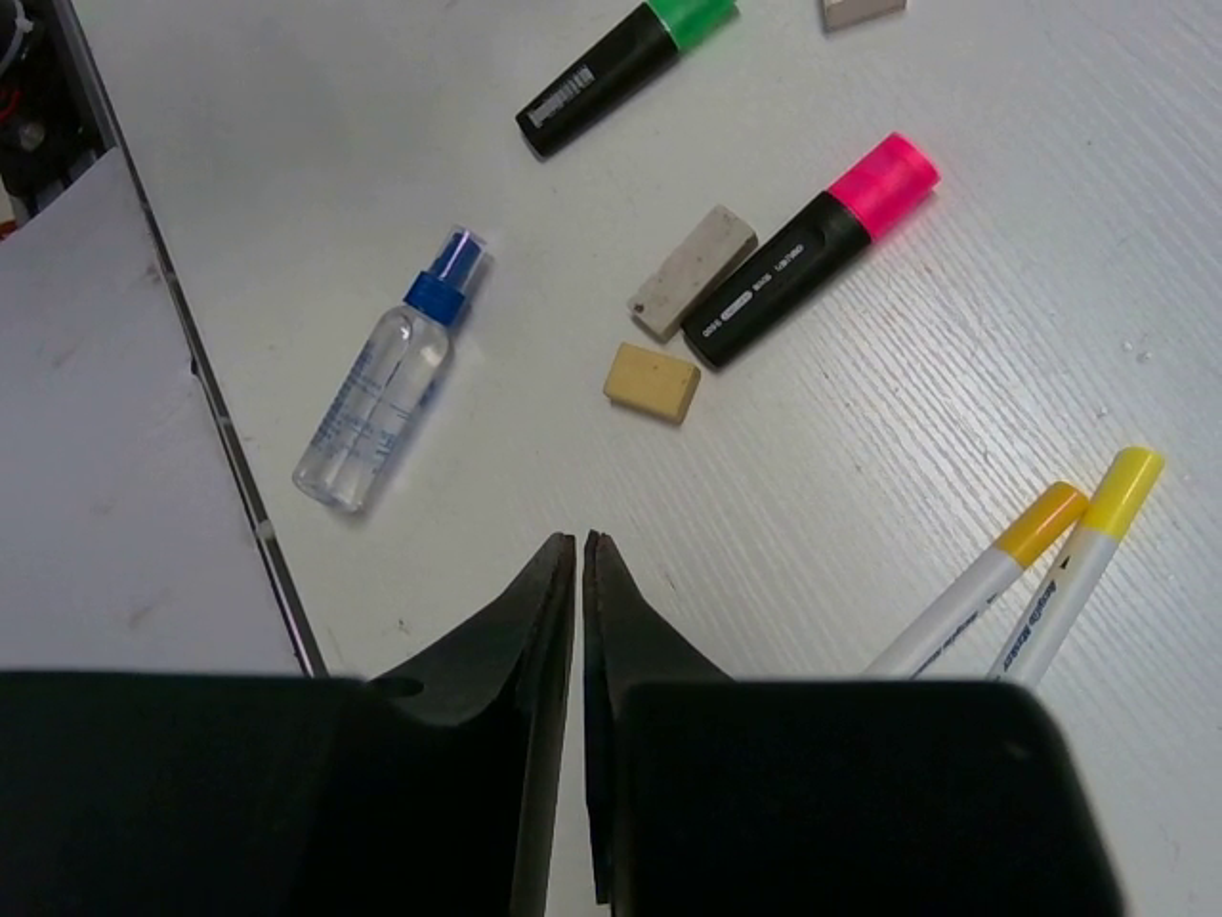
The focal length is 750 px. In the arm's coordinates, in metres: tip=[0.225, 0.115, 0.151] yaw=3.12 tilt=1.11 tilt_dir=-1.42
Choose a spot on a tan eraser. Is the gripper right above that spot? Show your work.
Tan eraser: pixel (722, 239)
Going straight down, the gripper lands at: (713, 582)
Gap right in the image ≈ 0.008 m
Gap up in the image ≈ 0.130 m
Image right, in the arm's axes = (cos(yaw), sin(yaw)) = (cos(3.12), sin(3.12)) = (-1.000, 0.022)
Image up, in the arm's axes = (-sin(yaw), cos(yaw)) = (-0.022, -1.000)
Move = gap right × image right + gap up × image up = 0.008 × (-1.000, 0.022) + 0.130 × (-0.022, -1.000) = (-0.011, -0.130) m
Target = tip + move = (0.225, 0.115) + (-0.011, -0.130) = (0.214, -0.015) m
Distance to move = √((-0.011)² + (-0.130)²) = 0.130 m
Lined up (within 0.02 m)? 0.130 ≥ 0.02, so no
